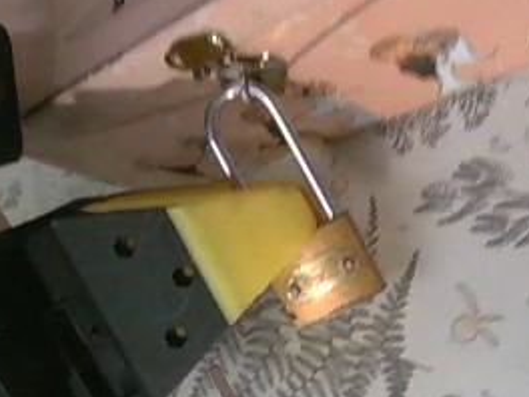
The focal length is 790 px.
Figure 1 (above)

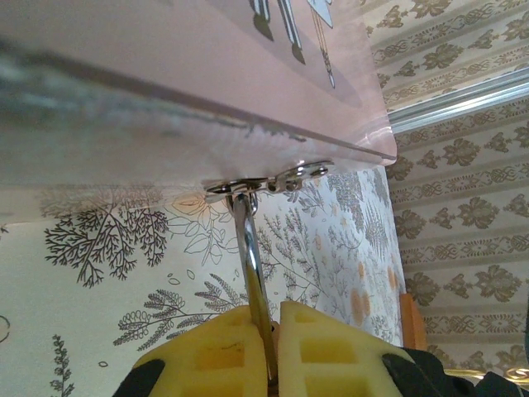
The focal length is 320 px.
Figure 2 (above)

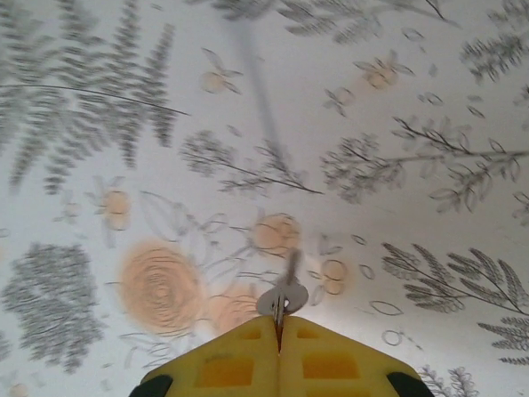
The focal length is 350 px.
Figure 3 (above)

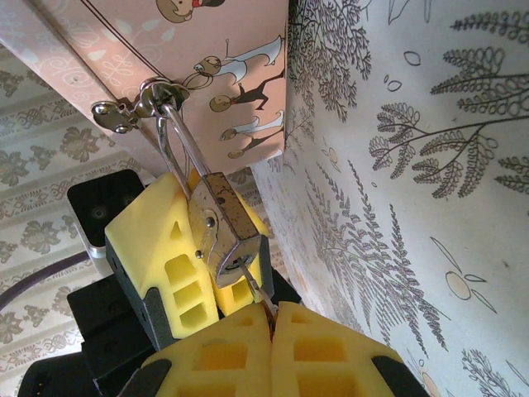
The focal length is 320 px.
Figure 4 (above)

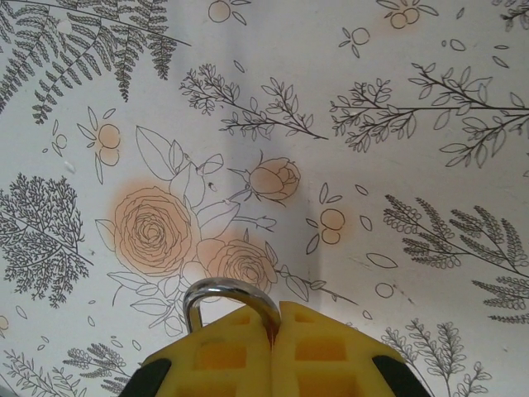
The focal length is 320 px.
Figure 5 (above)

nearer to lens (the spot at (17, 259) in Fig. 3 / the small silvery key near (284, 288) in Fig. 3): The small silvery key near (284, 288) in Fig. 3
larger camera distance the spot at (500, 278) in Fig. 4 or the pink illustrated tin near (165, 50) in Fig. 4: The pink illustrated tin near (165, 50) in Fig. 4
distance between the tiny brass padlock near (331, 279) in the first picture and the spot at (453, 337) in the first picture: 4 cm
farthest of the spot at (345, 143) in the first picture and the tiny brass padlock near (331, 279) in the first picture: The spot at (345, 143) in the first picture
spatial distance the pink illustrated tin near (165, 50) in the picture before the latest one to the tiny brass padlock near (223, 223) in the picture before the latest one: 6 cm
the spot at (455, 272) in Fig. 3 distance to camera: 12 cm
